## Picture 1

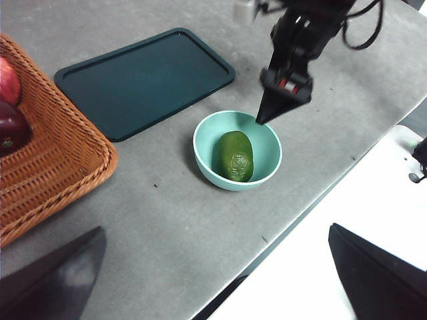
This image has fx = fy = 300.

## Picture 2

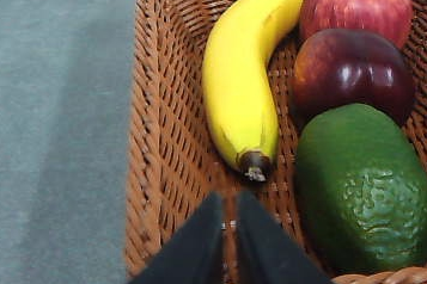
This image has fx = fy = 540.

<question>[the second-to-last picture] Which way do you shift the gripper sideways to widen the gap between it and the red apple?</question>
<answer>right</answer>
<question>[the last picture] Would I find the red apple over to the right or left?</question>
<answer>right</answer>
